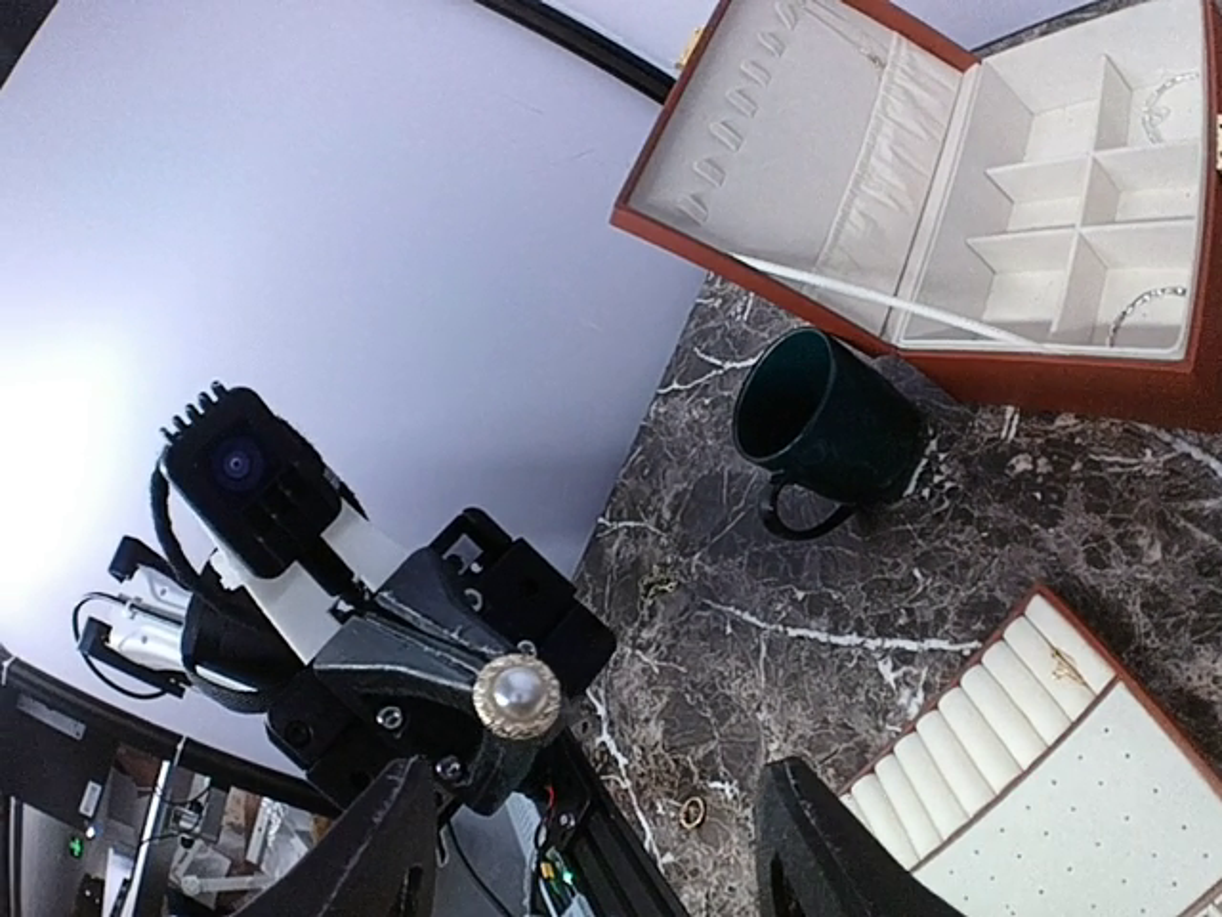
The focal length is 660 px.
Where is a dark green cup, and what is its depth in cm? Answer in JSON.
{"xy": [821, 421], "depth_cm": 33.1}
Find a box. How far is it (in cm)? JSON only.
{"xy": [1024, 191], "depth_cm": 32.2}
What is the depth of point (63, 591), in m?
0.588
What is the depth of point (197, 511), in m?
0.157
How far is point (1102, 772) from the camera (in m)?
0.173
